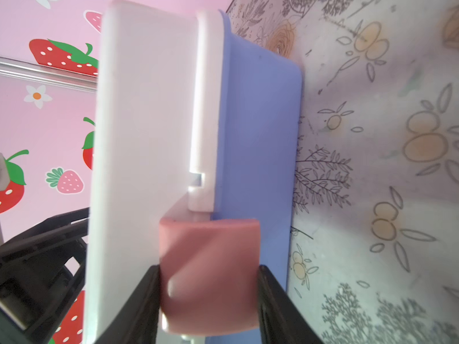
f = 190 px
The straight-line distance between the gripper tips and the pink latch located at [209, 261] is 0.017 m.
